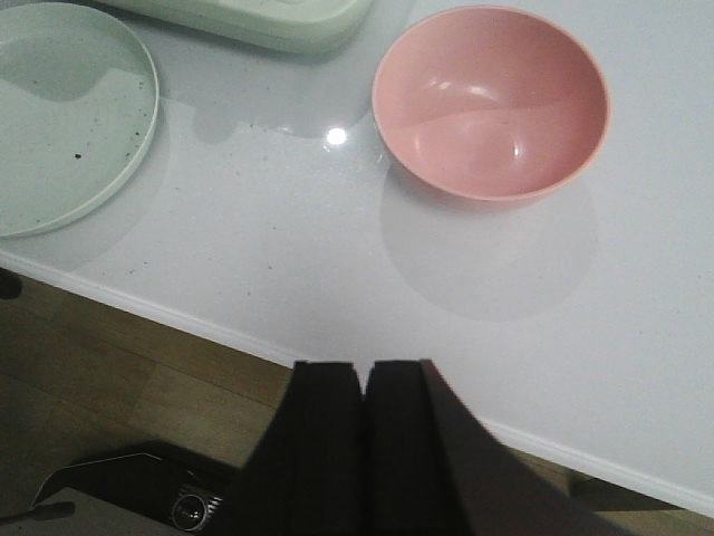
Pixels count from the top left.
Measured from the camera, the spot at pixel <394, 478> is 3.1 in away.
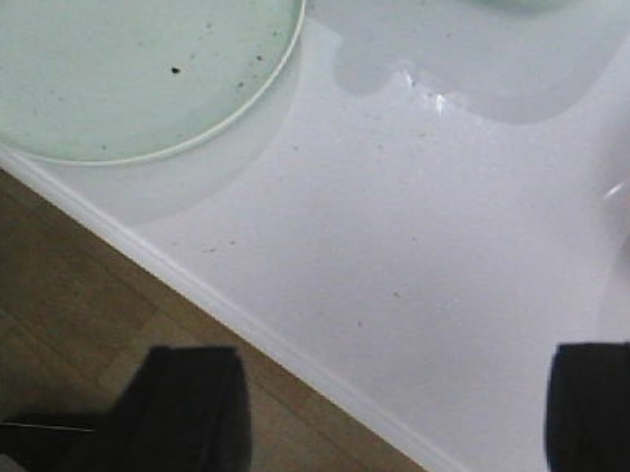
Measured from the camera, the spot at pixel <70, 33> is 16.1 in away.
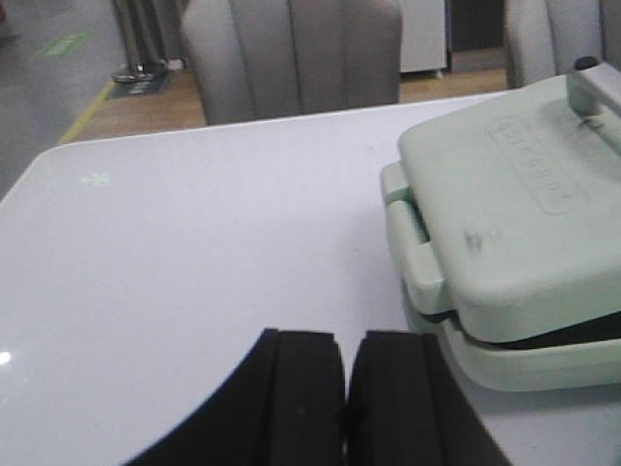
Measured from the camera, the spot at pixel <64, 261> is 26.0 in away.
